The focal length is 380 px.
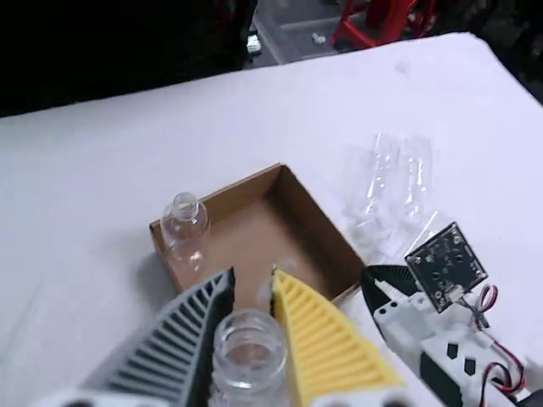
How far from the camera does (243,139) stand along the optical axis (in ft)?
1.65

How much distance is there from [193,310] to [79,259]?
336 mm

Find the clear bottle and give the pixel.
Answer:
(248, 348)

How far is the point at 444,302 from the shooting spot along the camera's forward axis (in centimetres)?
27.7

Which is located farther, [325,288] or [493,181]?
[493,181]

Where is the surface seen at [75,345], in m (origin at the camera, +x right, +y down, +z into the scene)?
(-0.177, 0.128, 0.349)

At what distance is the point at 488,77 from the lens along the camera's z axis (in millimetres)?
644

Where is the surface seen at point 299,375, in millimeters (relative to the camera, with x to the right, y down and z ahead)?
(7, 40, 90)

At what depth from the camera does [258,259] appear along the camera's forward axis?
16.12 inches

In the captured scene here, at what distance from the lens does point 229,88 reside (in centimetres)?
55.0

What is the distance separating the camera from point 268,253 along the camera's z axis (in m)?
0.42

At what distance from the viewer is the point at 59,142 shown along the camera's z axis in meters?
0.47

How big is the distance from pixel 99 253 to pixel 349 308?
26.8 centimetres

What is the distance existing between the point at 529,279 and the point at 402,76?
34.8 centimetres

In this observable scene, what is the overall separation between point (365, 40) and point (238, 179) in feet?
4.76

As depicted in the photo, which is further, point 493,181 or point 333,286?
point 493,181

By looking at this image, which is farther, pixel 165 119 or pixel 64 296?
pixel 165 119

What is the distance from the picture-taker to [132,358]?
0.285 feet
